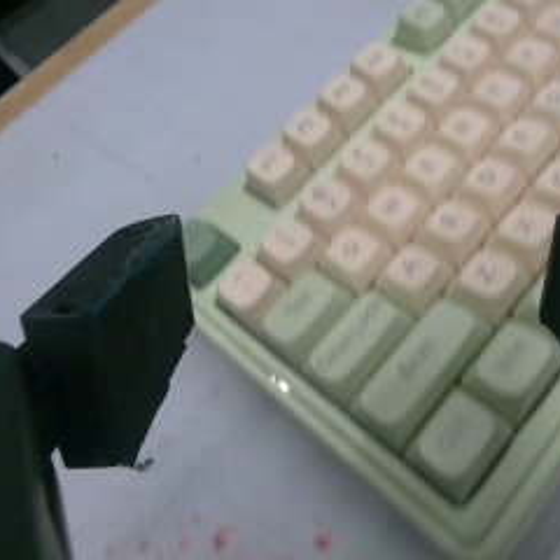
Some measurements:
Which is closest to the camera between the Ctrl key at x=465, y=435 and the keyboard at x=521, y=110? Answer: Ctrl key
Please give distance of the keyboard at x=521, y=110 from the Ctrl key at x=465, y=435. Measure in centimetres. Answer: 10.9
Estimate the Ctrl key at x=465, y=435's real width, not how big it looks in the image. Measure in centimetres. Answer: 1.7
